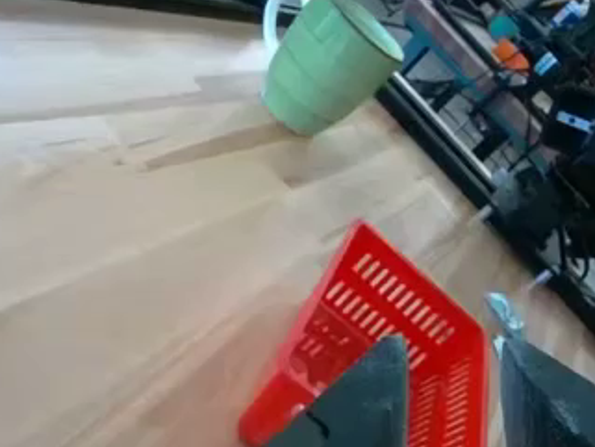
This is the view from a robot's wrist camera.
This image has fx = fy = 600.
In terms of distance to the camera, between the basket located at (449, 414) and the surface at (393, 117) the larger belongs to the surface at (393, 117).
